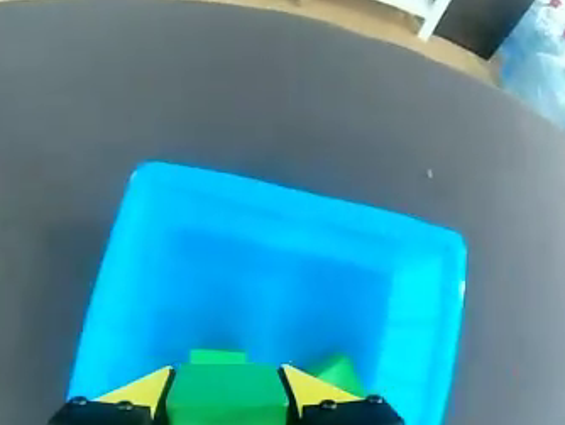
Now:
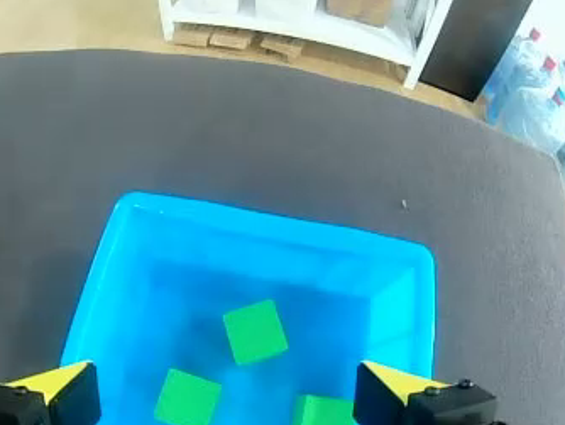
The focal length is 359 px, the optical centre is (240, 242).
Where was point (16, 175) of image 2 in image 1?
[17, 135]
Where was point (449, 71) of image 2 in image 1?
[465, 27]
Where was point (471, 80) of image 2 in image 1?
[487, 38]
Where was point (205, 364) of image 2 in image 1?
[223, 338]
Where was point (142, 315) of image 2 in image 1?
[158, 287]
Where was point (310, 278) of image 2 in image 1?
[334, 253]
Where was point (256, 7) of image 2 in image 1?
out of view
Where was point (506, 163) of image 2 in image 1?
[530, 139]
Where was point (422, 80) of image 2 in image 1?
[436, 33]
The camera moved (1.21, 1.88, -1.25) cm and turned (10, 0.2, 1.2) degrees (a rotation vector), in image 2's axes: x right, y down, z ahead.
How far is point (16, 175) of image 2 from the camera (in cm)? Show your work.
Same point in image 1: (17, 135)
Lens distortion: too large to triangulate
Depth by eye ≈ 27.5 cm
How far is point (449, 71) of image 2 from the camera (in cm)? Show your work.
Same point in image 1: (465, 27)
Lens distortion: too large to triangulate
Depth by eye ≈ 119.6 cm
